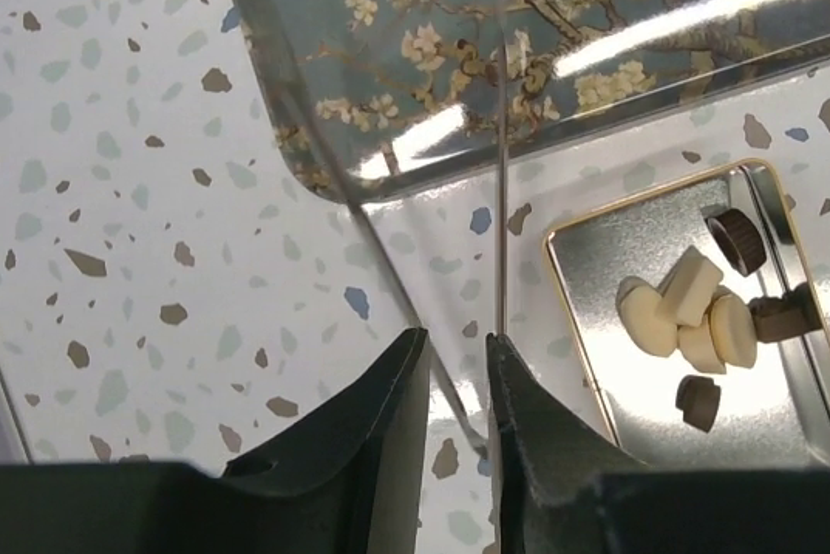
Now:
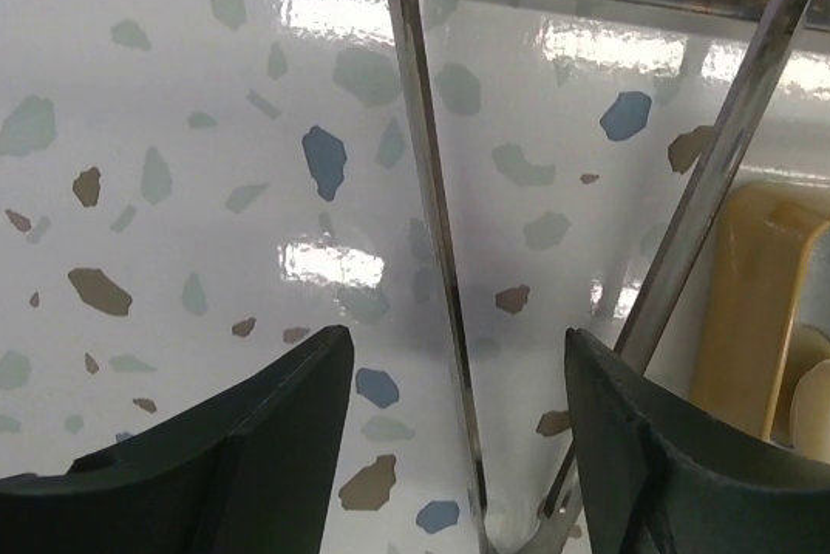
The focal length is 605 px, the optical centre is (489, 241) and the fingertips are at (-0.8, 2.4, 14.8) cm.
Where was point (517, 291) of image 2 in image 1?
[470, 325]
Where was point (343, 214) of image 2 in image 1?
[375, 322]
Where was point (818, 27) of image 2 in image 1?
[546, 144]
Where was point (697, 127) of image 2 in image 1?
[516, 210]
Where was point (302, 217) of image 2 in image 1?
[358, 332]
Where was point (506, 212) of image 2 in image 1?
[448, 289]
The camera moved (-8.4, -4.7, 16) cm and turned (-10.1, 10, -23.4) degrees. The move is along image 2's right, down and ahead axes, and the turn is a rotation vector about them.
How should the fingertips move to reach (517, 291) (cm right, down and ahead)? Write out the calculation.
Same point in image 1: (470, 325)
Lens distortion: small
Corrected for the turn = (470, 325) rotated by (10.1, -10, 23.4) degrees = (355, 185)
Parallax in x = 355 - 517 = -162 px
Pixels from centre = 355 - 489 = -134 px
Depth = (focal length * move right - pixels from centre * move ahead) / parallax = (605 * (-8.4) - (-134) * 16) / (-162) = (-5082 - (-2144)) / (-162) = -2938 / (-162) = 18.1 cm
Right of the camera = (x - centre x) * depth / focal length = (517 - 489) * 18.1 / 605 = 0.8 cm
Down from the camera = (y - centre y) * depth / focal length = (291 - 241) * 18.1 / 605 = 1.5 cm
From the fingertips = (right, down, depth) - fingertips = (0.8, 1.5, 18.1) - (-0.8, 2.4, 14.8) = (1.6, -0.9, 3.3) cm
Would closing now pinch that exact spot? no
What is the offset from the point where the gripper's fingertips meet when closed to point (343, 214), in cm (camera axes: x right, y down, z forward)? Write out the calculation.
Same point in image 1: (375, 322)
Lens distortion: small
Corrected for the turn = (375, 322) rotated by (10.1, -10, 23.4) degrees = (261, 142)
Parallax in x = 261 - 343 = -82 px
Pixels from centre = 261 - 489 = -228 px
Depth = (focal length * move right - pixels from centre * move ahead) / parallax = (605 * (-8.4) - (-228) * 16) / (-82) = (-5082 - (-3648)) / (-82) = -1434 / (-82) = 17.5 cm
Right of the camera = (x - centre x) * depth / focal length = (343 - 489) * 17.5 / 605 = -4.2 cm
Down from the camera = (y - centre y) * depth / focal length = (214 - 241) * 17.5 / 605 = -0.8 cm
From the fingertips = (right, down, depth) - fingertips = (-4.2, -0.8, 17.5) - (-0.8, 2.4, 14.8) = (-3.4, -3.2, 2.7) cm
Would closing now pinch that exact spot? no
